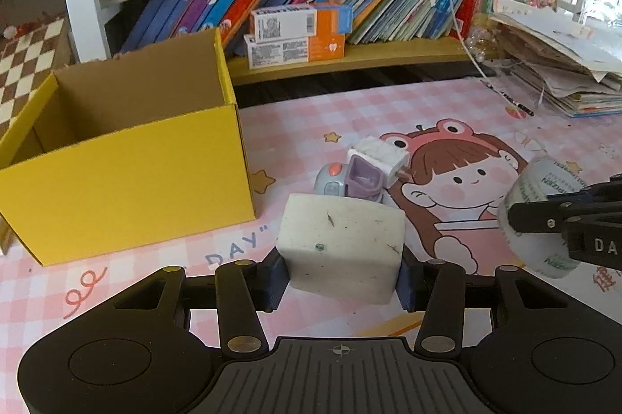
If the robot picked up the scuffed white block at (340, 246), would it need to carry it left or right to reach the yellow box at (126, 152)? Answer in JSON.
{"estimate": "left"}
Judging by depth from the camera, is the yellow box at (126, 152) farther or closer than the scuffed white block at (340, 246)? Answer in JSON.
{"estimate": "farther"}
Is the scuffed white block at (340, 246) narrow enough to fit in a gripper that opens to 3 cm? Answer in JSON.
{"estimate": false}
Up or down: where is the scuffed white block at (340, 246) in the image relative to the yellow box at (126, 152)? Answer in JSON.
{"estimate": "down"}
